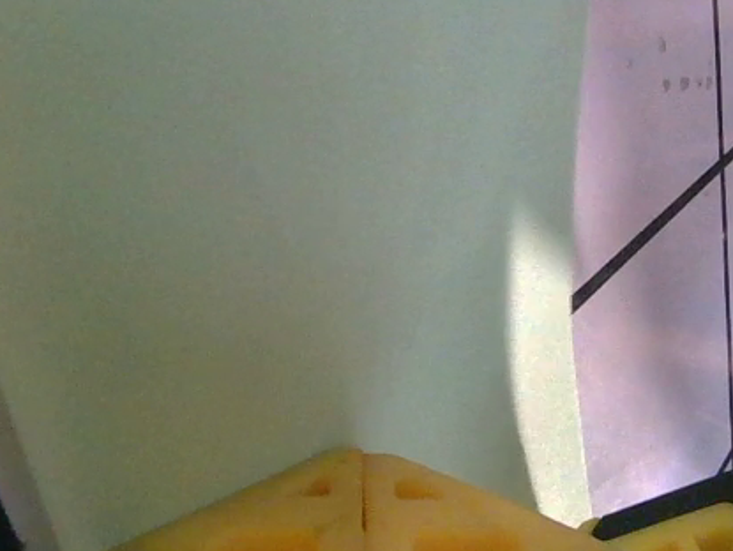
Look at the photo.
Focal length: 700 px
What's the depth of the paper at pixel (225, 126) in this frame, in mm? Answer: 78mm
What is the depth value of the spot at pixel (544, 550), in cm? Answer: 6.9cm
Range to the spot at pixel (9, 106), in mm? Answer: 61mm
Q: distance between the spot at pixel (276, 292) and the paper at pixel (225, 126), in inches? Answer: 0.8in
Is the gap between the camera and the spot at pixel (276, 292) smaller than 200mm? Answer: yes
